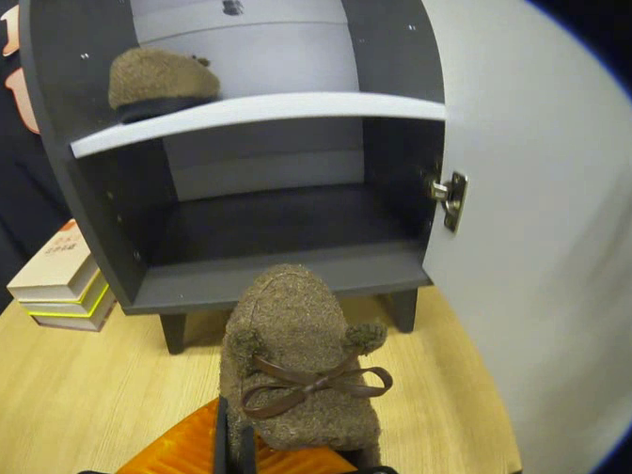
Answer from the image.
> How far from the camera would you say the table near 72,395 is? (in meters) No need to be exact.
0.25 meters
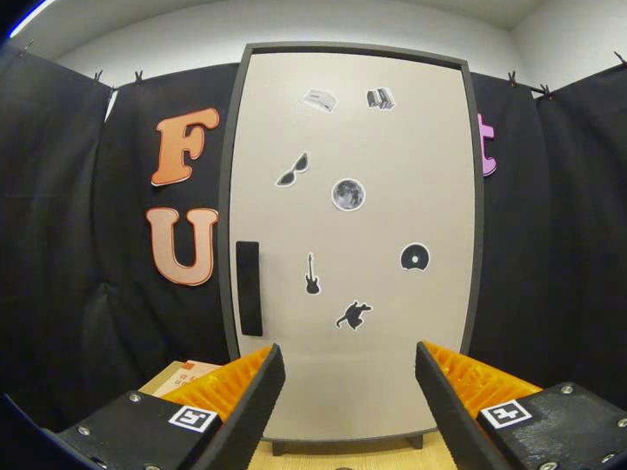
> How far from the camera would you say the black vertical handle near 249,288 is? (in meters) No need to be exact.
0.35 meters
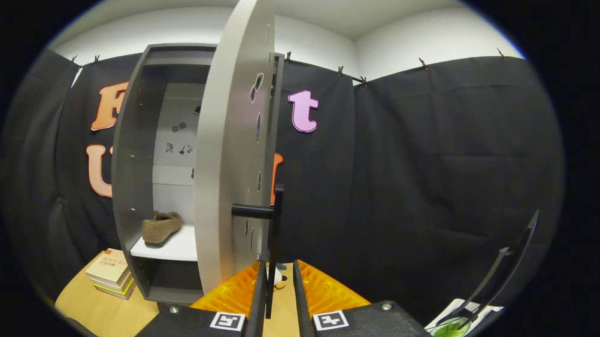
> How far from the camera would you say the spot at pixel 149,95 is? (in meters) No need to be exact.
0.41 meters
